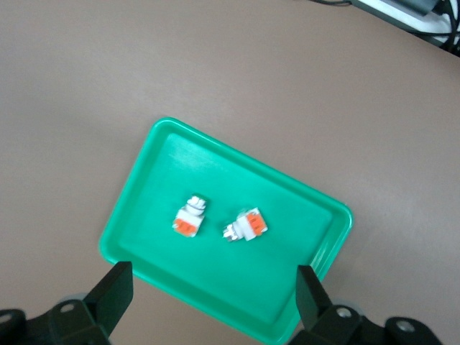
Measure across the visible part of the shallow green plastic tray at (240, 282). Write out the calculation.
True size ≈ 24.9 cm
Edges: (187, 303), (259, 162)
Size in pixels = √((259 − 187)² + (303 − 162)²) = 158 px
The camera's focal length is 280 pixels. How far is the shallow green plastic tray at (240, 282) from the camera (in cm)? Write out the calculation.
Depth = focal length × true size / size in pixels = 280 × 24.9 / 158 = 44.1 cm
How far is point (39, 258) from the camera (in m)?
0.471
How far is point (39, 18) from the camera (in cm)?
43.6
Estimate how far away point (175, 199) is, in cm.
45.2
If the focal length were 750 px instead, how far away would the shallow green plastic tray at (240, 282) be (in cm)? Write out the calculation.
Depth = focal length × true size / size in pixels = 750 × 24.9 / 158 = 118.2 cm
